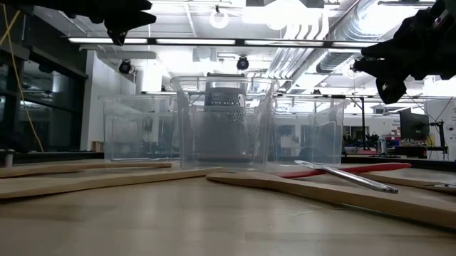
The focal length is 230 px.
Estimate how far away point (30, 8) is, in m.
0.39
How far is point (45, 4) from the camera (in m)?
0.38
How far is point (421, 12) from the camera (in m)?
0.38
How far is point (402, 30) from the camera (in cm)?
41.9
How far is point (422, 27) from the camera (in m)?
0.38
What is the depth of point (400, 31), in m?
0.42
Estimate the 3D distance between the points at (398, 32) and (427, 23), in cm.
4.9
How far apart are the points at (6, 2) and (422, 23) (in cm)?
71.4
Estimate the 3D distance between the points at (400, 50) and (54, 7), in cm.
55.7
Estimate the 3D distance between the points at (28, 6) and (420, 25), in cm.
65.1
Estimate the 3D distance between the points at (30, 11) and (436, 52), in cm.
65.7
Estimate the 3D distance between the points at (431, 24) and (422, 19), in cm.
1.6
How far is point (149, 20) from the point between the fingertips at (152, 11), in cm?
1.9
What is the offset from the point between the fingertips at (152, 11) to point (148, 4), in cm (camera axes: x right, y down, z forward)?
0.1, -0.1, -1.9
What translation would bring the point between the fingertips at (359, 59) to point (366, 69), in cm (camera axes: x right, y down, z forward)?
1.5, 1.6, 0.5
